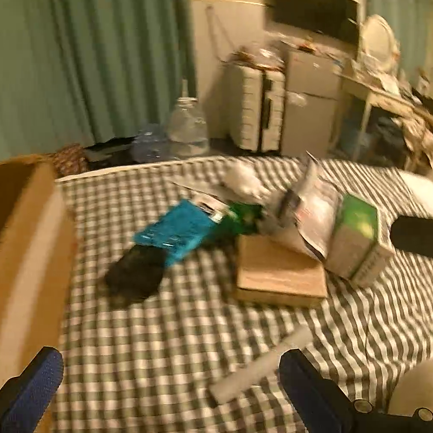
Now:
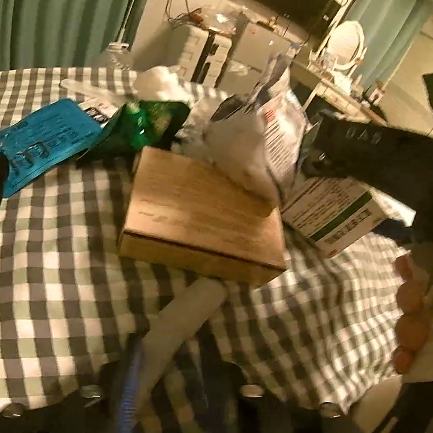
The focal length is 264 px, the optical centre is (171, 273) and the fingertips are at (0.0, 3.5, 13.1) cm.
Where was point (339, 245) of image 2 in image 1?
[366, 278]
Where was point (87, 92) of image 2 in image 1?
[192, 186]
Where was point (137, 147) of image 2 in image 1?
[236, 233]
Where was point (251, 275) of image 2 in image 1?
[308, 302]
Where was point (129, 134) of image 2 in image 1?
[230, 227]
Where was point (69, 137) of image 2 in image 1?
[195, 230]
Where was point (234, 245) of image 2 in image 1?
[296, 287]
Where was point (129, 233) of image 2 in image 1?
[240, 288]
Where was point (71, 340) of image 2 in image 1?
[217, 344]
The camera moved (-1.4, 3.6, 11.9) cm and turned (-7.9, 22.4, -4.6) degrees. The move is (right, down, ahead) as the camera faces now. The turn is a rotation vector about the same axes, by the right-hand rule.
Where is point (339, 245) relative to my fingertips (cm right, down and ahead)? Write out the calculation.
In image 1: (366, 278)
Lens distortion: too large to triangulate
Depth by eye ≈ 19.6 cm
Right of the camera ≈ 14.8 cm
Down from the camera ≈ -2.5 cm
From the fingertips = (right, down, depth) - fingertips = (14.8, -2.5, 19.6) - (0.0, 3.5, 13.1) = (14.8, -6.0, 6.5) cm
Would closing now pinch that exact spot? no
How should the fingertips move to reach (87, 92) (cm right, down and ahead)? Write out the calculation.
In image 1: (192, 186)
Lens distortion: too large to triangulate
Depth by eye ≈ 21.5 cm
Right of the camera ≈ -8.7 cm
Down from the camera ≈ -18.7 cm
From the fingertips = (right, down, depth) - fingertips = (-8.7, -18.7, 21.5) - (0.0, 3.5, 13.1) = (-8.7, -22.2, 8.4) cm
Would closing now pinch that exact spot? no
